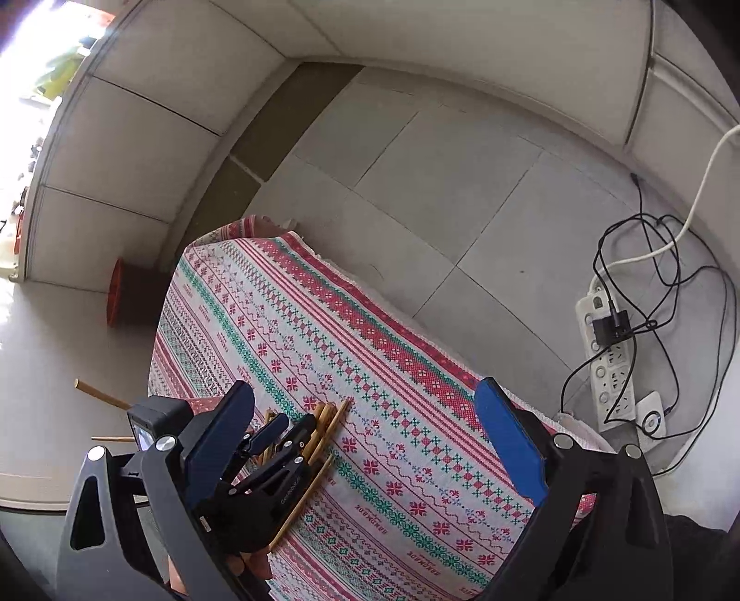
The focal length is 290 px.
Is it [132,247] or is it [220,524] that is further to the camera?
[132,247]

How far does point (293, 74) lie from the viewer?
830mm

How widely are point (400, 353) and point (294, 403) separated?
0.405 feet

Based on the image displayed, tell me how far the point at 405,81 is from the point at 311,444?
0.798 metres

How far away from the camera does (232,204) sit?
84.6 cm

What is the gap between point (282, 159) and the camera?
0.747 meters

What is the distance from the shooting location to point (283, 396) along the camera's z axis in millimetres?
281

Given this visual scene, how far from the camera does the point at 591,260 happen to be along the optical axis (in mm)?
349

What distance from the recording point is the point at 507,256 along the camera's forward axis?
42.5cm

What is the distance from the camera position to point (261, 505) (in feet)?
0.461

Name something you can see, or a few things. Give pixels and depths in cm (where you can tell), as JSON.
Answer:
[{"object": "grey tiled floor", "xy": [440, 162], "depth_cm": 50.1}, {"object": "chopsticks", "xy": [324, 430], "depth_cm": 24.9}, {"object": "white power strip", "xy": [610, 356]}, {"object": "cloth", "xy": [416, 416], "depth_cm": 20.7}]

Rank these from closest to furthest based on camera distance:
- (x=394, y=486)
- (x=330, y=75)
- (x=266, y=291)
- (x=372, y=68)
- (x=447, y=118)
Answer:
(x=394, y=486)
(x=266, y=291)
(x=447, y=118)
(x=372, y=68)
(x=330, y=75)

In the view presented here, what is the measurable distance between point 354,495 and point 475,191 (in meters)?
0.500

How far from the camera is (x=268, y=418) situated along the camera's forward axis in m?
0.279

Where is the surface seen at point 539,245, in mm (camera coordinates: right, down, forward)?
(284, -99, 398)

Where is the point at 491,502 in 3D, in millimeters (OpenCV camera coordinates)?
(97, 150, 164)

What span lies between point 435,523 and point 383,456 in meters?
0.079

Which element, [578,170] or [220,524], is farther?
[578,170]
